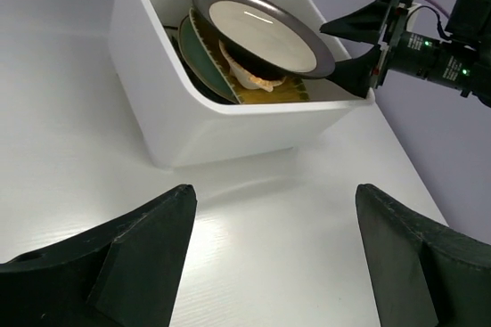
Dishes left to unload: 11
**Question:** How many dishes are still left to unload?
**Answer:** There are 11 dishes left to unload.

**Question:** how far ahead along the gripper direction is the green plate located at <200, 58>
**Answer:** about 30.4 centimetres

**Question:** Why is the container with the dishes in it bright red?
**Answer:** The container isn't red; it is white.

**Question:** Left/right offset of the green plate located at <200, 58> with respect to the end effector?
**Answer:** left: 10.8 centimetres

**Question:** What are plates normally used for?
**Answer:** serving food

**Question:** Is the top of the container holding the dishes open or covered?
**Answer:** open

